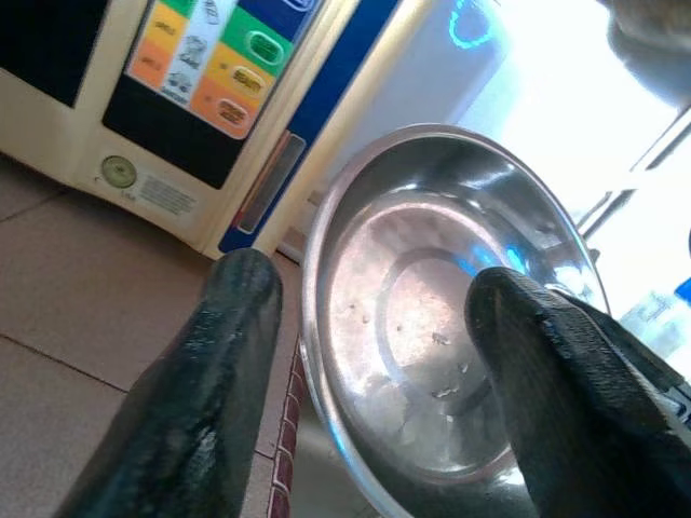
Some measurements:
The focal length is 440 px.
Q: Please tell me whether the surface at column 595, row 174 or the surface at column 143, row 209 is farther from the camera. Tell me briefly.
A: The surface at column 595, row 174 sits farther back.
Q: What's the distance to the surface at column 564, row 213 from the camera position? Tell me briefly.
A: Approximately 22.0 cm.
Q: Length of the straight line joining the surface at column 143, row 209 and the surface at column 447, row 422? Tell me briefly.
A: That's roughly 21.2 cm.
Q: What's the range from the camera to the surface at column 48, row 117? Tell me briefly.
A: 23.4 cm from the camera.
